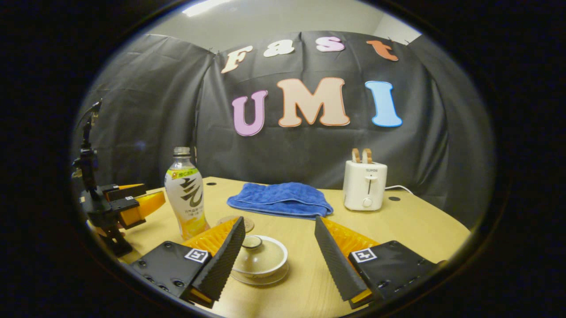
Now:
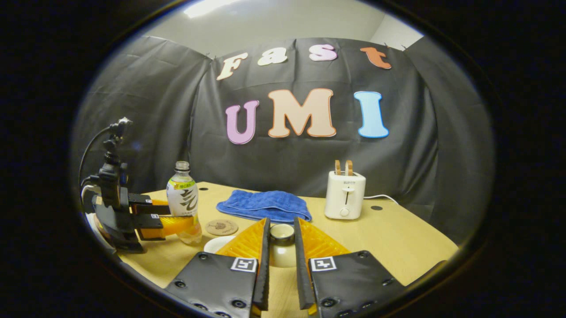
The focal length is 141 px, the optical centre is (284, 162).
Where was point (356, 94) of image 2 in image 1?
[367, 84]
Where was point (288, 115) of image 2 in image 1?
[299, 104]
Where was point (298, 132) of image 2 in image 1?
[310, 121]
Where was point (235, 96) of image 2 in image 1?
[241, 88]
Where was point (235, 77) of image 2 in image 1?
[240, 69]
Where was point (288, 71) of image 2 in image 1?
[297, 61]
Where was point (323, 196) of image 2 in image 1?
[340, 187]
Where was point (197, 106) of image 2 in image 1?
[202, 100]
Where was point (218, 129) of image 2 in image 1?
[225, 121]
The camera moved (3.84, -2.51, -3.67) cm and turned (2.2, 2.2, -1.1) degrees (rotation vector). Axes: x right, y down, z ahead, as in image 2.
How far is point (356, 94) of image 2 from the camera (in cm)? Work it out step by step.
Match in image 1: (367, 84)
Lens distortion: too large to triangulate
Depth by eye ≈ 63.4 cm
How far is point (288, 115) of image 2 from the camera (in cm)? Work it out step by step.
Match in image 1: (299, 104)
Lens distortion: too large to triangulate
Depth by eye ≈ 78.4 cm
